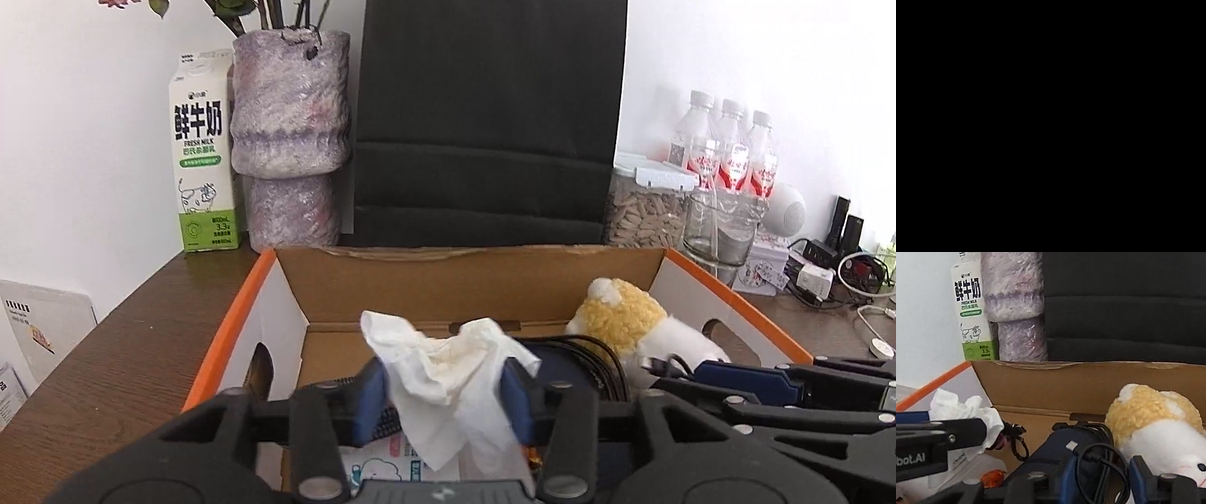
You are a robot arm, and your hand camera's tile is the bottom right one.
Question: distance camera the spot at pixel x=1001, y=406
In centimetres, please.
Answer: about 39.0 centimetres

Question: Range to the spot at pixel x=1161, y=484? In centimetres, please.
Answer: about 9.2 centimetres

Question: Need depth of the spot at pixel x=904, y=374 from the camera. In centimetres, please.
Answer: about 100.3 centimetres

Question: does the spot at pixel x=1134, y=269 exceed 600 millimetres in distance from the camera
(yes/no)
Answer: no

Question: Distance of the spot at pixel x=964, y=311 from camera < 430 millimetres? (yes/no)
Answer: no

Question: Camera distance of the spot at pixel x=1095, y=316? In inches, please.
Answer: about 16.4 inches

